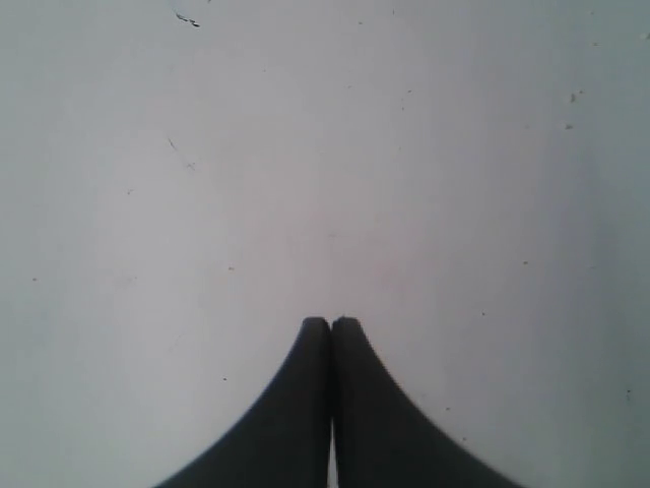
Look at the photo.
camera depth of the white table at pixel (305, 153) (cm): 28.4
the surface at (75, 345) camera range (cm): 27.9
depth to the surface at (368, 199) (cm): 28.4
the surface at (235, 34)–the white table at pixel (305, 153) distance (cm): 7.8
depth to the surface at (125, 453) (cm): 27.7
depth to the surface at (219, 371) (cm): 27.9
